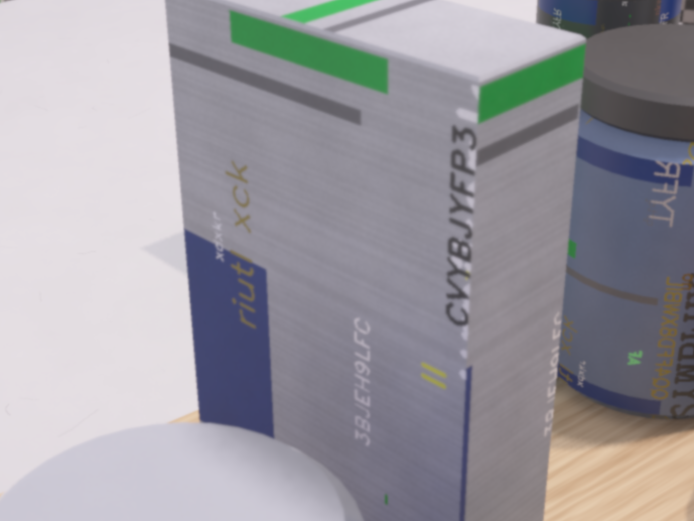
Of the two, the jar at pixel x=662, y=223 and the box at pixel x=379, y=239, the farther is the jar.
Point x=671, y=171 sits 14.9 inches from the camera.
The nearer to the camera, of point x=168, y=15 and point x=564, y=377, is point x=168, y=15.
